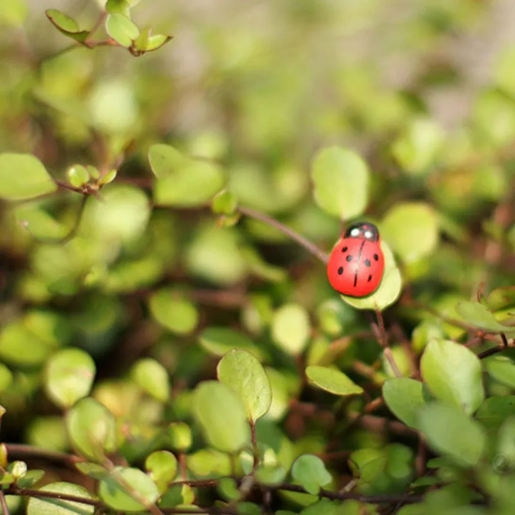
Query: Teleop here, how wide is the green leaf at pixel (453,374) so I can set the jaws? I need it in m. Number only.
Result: 0.009
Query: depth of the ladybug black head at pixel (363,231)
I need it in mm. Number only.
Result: 163
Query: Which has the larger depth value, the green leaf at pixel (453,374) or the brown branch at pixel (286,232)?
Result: brown branch
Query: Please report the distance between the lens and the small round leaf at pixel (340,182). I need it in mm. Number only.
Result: 172
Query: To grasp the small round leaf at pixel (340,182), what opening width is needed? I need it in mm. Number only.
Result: 11
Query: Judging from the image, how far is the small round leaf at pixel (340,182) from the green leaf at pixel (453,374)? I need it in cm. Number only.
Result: 4.6
